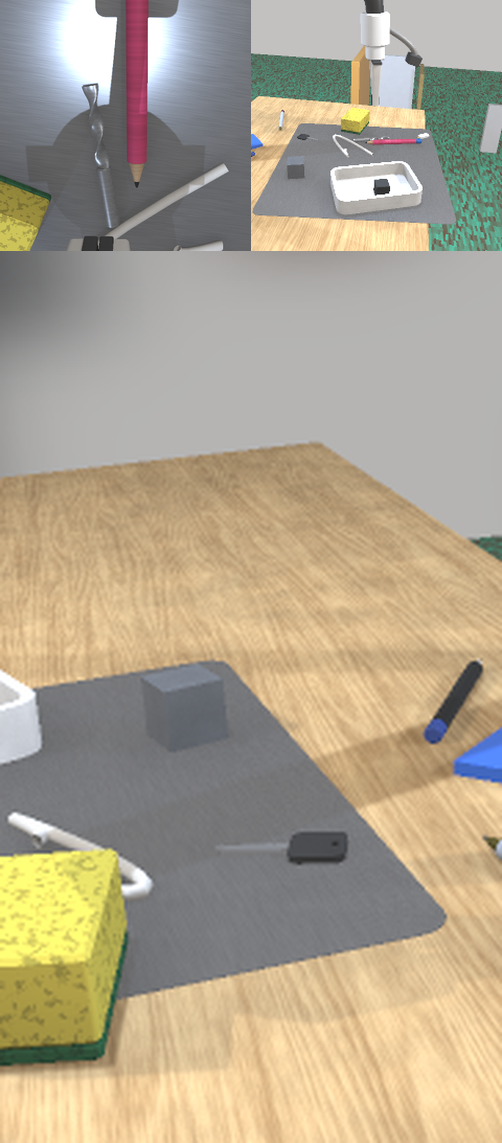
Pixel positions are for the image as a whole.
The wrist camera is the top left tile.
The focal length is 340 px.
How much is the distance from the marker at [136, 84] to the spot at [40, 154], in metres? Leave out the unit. 0.080
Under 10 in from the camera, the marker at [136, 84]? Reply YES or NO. YES.
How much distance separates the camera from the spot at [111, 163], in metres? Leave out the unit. 0.225
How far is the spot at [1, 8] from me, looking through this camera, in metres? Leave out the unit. 0.196
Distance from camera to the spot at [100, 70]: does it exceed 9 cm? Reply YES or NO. YES.
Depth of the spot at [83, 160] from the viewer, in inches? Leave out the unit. 8.8
